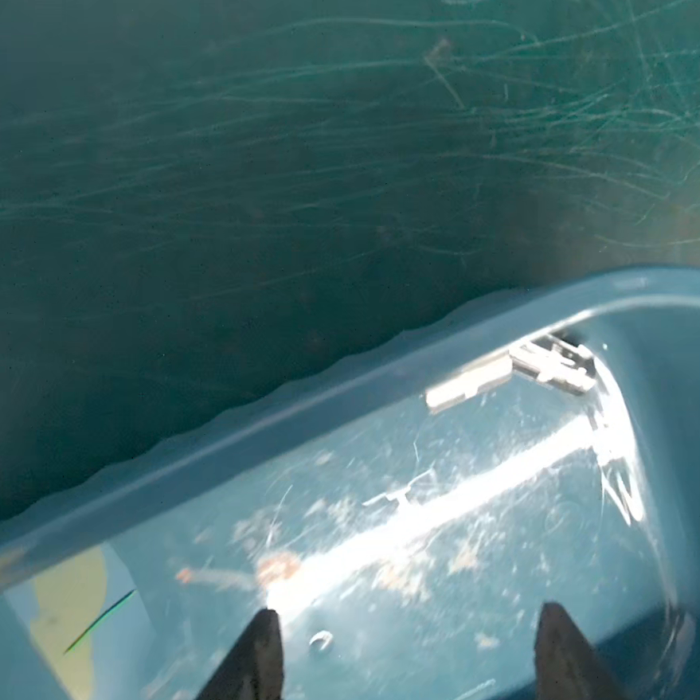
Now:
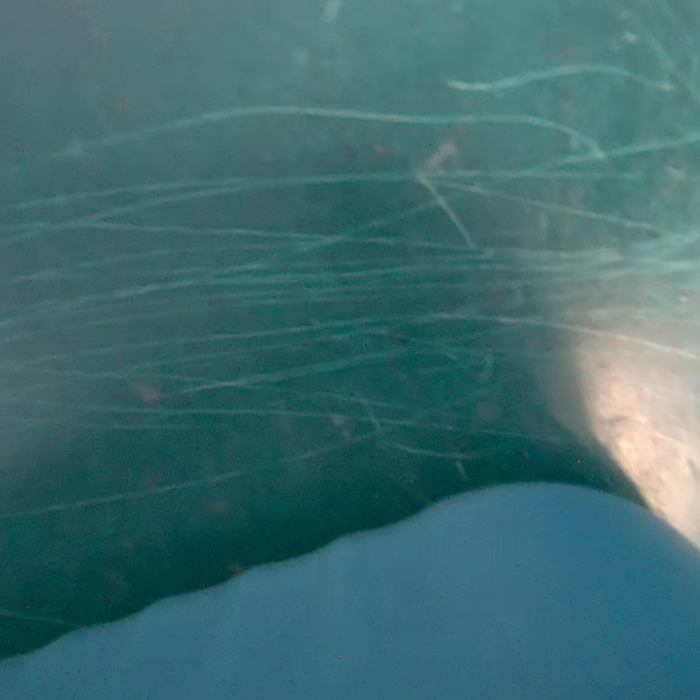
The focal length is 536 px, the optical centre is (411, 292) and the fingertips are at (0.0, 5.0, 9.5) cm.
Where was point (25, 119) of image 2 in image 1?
[179, 30]
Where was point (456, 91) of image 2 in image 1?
[447, 5]
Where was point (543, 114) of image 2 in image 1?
[501, 18]
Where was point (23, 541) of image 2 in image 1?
[171, 324]
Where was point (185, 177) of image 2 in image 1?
[279, 65]
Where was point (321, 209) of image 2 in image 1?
[365, 84]
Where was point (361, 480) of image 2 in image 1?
[397, 273]
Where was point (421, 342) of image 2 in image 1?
[432, 173]
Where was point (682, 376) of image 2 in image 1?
[604, 193]
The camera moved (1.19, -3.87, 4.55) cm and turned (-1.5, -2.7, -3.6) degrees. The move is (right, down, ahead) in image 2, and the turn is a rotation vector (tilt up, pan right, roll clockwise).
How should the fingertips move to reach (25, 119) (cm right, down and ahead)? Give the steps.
In image 1: (179, 30)
Lens distortion: small
Without the rotation = (179, 30) rotated by (1.5, 2.7, 3.6) degrees = (223, 4)
Parallax in x = 223 - 25 = 198 px
Pixels from centre = 223 - 411 = -188 px
Depth = (focal length * move right - pixels from centre * move ahead) / parallax = (536 * 1.19 - (-188) * 4.55) / 198 = (637.84 - (-855.4)) / 198 = 1493.24 / 198 = 7.5 cm
Right of the camera = (x - centre x) * depth / focal length = (25 - 411) * 7.5 / 536 = -5.4 cm
Down from the camera = (y - centre y) * depth / focal length = (119 - 292) * 7.5 / 536 = -2.4 cm
From the fingertips = (right, down, depth) - fingertips = (-5.4, -2.4, 7.5) - (0.0, 5.0, 9.5) = (-5.4, -7.4, -2.0) cm
Between the fingers? no
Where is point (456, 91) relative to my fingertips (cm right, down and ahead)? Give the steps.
In image 1: (447, 5)
Lens distortion: small, but non-square pixels can throw off triangulation
Estimated depth ≈ 8.0 cm
Right of the camera ≈ 0.7 cm
Down from the camera ≈ -2.8 cm
From the fingertips = (right, down, depth) - fingertips = (0.7, -2.8, 8.0) - (0.0, 5.0, 9.5) = (0.7, -7.8, -1.5) cm
Between the fingers? no
